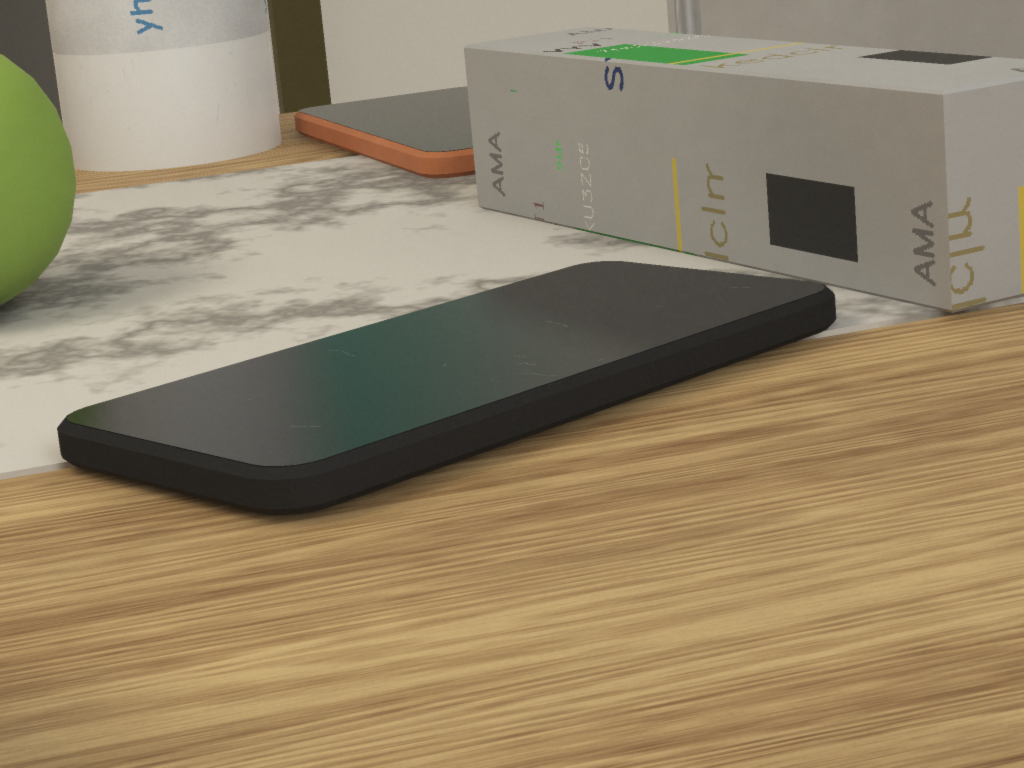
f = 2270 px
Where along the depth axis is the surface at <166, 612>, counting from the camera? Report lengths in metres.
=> Approximately 0.333 metres
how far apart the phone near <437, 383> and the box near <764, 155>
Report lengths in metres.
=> Approximately 0.131 metres
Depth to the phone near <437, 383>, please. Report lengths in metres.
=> Approximately 0.412 metres
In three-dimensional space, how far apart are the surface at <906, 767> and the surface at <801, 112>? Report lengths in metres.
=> Approximately 0.258 metres
